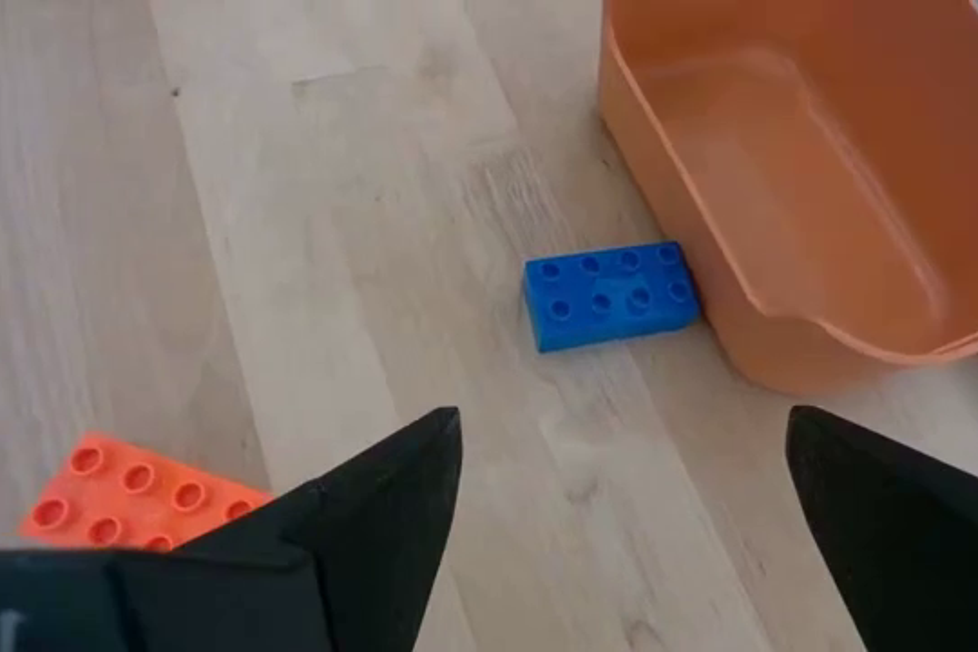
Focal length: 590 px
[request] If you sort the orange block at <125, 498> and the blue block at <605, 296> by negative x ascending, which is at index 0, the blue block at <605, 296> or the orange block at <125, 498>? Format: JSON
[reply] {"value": "the blue block"}
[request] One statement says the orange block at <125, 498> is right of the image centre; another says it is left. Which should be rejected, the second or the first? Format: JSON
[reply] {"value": "the first"}
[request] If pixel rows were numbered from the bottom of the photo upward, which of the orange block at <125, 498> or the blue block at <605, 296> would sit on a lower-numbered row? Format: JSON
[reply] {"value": "the orange block"}
